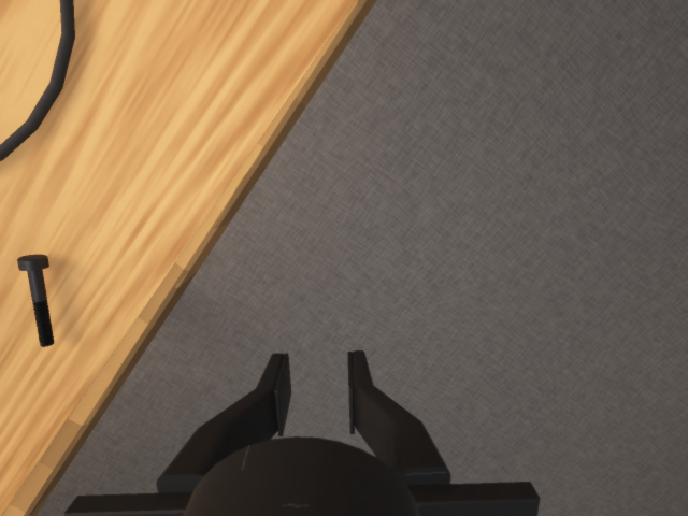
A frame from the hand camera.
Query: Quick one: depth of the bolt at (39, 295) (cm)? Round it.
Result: approx. 15 cm
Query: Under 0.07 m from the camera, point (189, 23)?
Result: nope
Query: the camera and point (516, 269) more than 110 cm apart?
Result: nope
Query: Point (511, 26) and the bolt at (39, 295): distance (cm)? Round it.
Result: approx. 86 cm
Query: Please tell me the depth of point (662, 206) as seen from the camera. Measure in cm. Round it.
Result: approx. 82 cm
